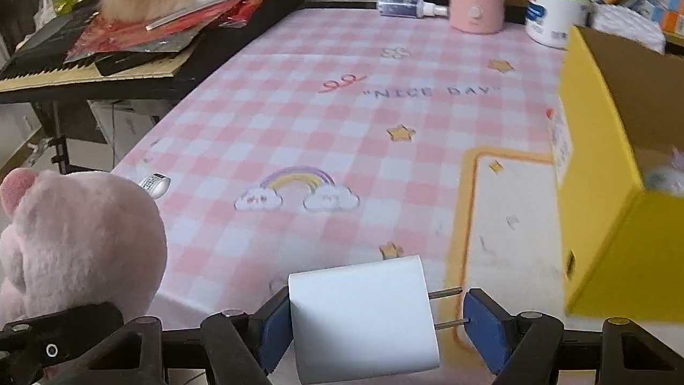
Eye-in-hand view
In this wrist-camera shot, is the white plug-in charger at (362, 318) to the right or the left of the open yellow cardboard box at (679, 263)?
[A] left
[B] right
A
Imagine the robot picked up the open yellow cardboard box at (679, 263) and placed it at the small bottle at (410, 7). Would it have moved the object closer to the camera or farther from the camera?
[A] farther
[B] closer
A
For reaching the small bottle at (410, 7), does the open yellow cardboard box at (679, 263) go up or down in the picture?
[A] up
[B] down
A
